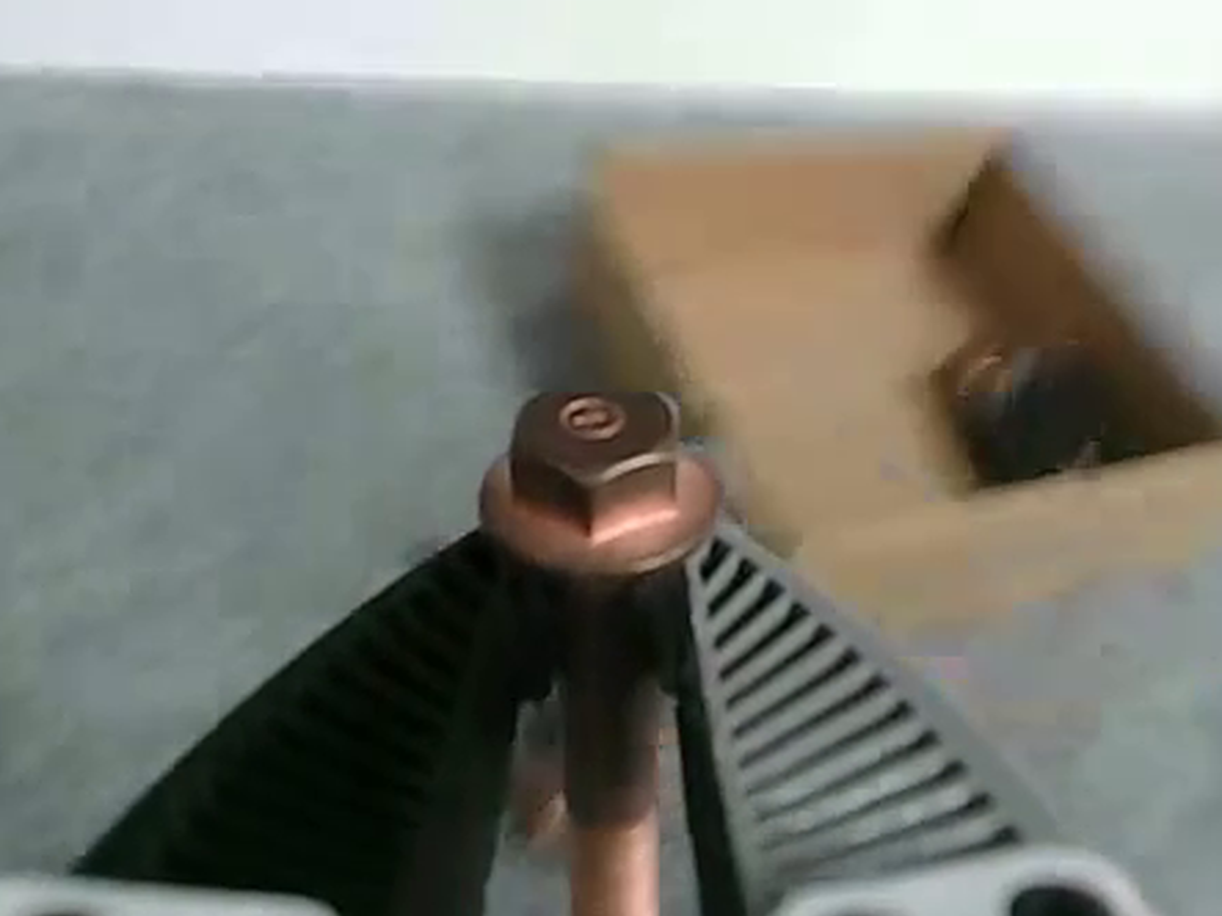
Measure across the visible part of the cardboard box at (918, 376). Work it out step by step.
Physical size ≈ 17.1 cm
Opposite edges: (693, 149), (1112, 572)
Size in pixels = √((1112 − 693)² + (572 − 149)²) = 595 px
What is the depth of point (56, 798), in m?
0.26
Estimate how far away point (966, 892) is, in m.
0.07
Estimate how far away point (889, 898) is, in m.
0.07
